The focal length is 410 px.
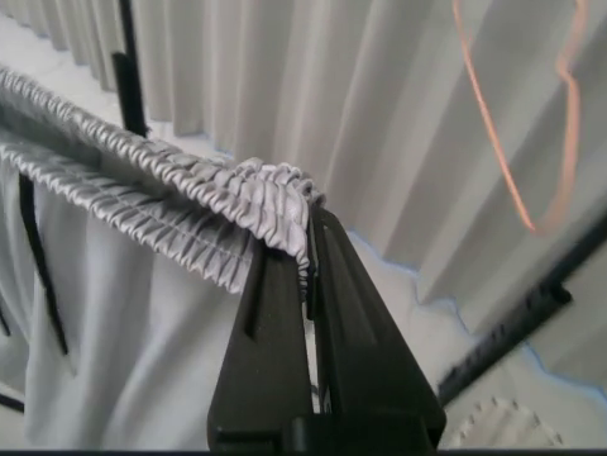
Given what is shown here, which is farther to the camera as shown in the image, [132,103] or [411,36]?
[411,36]

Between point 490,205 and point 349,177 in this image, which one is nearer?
point 490,205

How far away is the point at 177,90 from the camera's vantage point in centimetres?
166.0

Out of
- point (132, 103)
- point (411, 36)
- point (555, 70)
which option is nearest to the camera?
point (132, 103)

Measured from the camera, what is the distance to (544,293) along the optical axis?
47.8 centimetres

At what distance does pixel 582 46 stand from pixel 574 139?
0.600 feet

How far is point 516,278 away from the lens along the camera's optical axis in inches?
44.35

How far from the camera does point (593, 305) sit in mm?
1092

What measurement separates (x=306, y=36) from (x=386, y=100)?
0.316 metres

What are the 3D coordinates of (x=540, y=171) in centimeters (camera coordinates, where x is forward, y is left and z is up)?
(99.9, -54.4, 13.1)

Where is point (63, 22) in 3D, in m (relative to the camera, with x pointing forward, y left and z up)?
(1.950, 1.221, 1.048)

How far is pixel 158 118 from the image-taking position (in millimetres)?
1830

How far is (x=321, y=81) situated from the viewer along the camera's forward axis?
4.154ft

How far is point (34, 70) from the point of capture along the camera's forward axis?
6.485ft

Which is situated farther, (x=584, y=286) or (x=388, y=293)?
(x=388, y=293)

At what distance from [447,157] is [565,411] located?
2.587ft

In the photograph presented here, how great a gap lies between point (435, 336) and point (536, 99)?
72.5 cm

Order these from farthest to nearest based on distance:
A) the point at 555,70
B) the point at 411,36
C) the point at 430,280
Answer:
the point at 430,280 > the point at 411,36 > the point at 555,70

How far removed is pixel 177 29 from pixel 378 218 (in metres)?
1.021

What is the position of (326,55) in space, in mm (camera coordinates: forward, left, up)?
(1204, -63, 504)

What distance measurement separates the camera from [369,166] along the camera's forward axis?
1.328 metres

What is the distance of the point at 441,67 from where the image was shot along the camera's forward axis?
1035 mm

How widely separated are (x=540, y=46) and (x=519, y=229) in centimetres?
44.0
